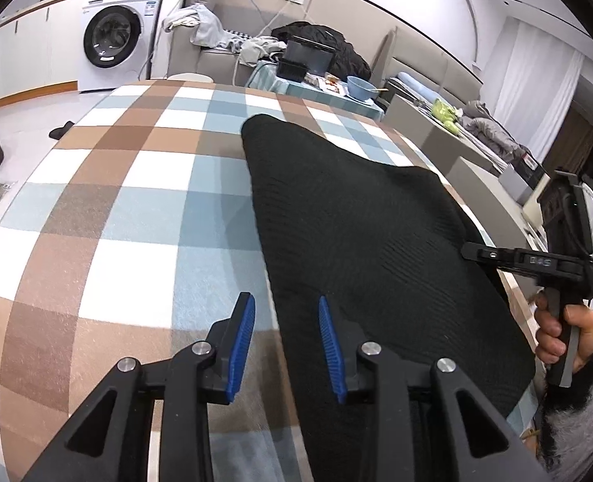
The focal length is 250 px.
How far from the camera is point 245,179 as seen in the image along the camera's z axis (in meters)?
0.271

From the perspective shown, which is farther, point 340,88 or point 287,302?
point 340,88

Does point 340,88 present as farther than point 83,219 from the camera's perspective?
Yes

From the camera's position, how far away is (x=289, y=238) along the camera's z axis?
0.635 feet

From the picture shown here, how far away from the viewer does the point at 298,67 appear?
3.829 ft

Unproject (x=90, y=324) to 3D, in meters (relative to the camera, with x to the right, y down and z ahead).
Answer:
(-0.134, 0.056, 0.119)

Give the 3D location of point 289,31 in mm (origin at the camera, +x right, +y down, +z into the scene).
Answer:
(-36, -1782, 1617)

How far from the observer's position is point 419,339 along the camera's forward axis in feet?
0.644

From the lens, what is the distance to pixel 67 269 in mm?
132

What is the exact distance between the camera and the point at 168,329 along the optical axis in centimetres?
14.2

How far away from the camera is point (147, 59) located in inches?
55.21

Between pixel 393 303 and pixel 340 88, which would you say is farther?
pixel 340 88

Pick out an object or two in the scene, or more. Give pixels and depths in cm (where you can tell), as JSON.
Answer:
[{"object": "black knitted garment", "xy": [355, 240]}, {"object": "checked tabletop", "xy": [101, 207], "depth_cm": 17.9}]

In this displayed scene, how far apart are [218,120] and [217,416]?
1.238 feet

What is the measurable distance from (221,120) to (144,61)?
78.48 inches

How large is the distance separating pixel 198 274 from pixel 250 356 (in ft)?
0.233

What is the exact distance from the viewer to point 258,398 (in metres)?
0.134

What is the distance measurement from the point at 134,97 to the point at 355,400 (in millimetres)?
517
